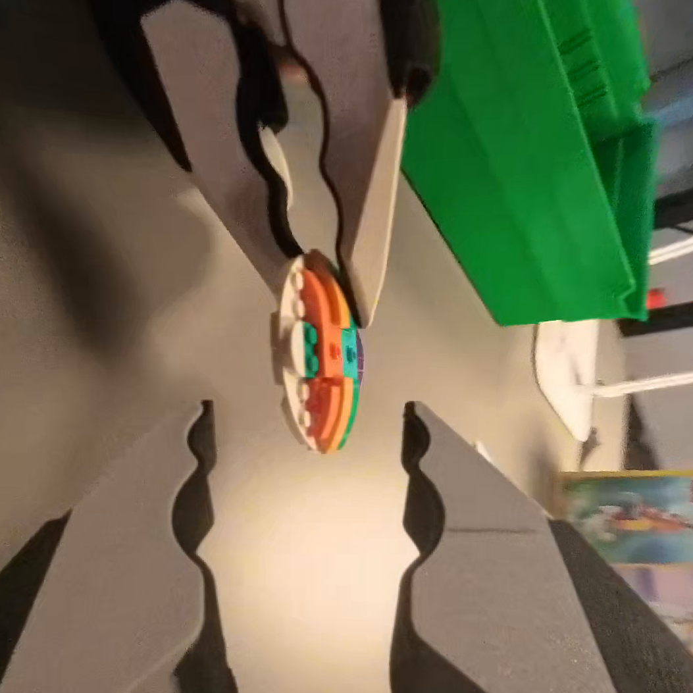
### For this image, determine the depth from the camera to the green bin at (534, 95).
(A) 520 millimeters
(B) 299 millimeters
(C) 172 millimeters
B

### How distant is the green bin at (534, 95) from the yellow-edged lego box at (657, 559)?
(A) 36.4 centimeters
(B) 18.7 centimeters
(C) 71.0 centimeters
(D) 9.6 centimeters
A

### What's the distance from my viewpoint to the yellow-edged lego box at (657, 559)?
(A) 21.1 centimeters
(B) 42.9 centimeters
B

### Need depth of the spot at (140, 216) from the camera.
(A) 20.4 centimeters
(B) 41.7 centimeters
A

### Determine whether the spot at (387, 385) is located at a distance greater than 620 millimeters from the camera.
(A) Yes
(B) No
B

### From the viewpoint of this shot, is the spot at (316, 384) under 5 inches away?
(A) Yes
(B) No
B

